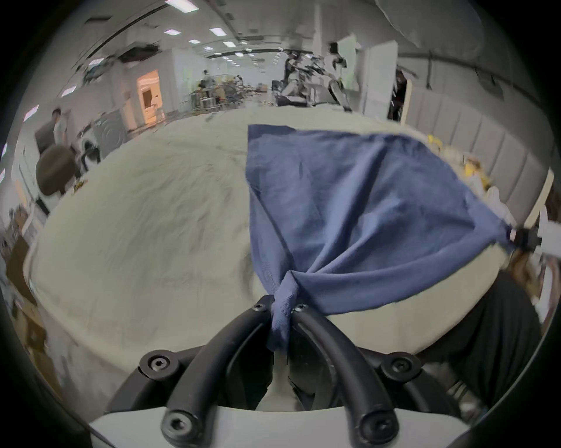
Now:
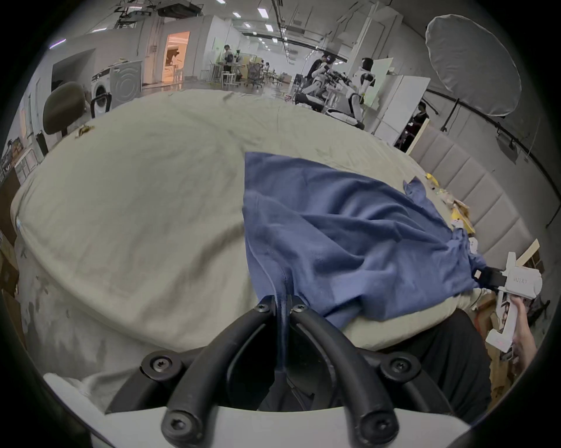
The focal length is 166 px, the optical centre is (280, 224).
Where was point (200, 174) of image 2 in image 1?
[194, 198]
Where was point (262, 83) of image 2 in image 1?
[242, 98]
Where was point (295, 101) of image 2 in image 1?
[278, 106]
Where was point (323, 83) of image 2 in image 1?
[299, 81]
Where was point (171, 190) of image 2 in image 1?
[167, 222]
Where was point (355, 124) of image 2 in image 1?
[342, 110]
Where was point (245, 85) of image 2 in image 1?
[226, 105]
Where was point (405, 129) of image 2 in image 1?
[391, 101]
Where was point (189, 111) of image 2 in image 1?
[175, 140]
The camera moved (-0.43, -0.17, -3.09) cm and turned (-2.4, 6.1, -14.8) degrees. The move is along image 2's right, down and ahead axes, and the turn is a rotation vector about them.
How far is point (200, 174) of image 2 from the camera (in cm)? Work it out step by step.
Match in image 1: (194, 198)
Lens distortion: too large to triangulate
Depth by eye ≈ 21.9 cm
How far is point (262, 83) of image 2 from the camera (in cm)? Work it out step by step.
Match in image 1: (242, 98)
Lens distortion: too large to triangulate
Depth by eye ≈ 457.2 cm
